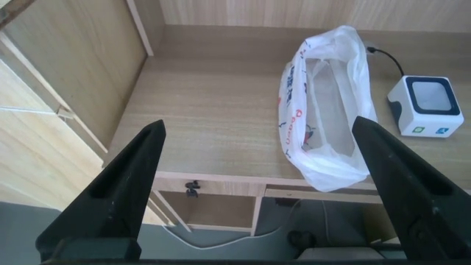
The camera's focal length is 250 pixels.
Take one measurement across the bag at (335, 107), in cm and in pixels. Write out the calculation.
Physical size: about 16.8 cm
Edge pixels: (279, 117), (372, 102)
Apparent size = sqrt((372 - 279)^2 + (117 - 102)^2) = 94 px
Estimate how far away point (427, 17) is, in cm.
65.5
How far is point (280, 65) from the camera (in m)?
0.616
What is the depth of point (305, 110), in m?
0.418
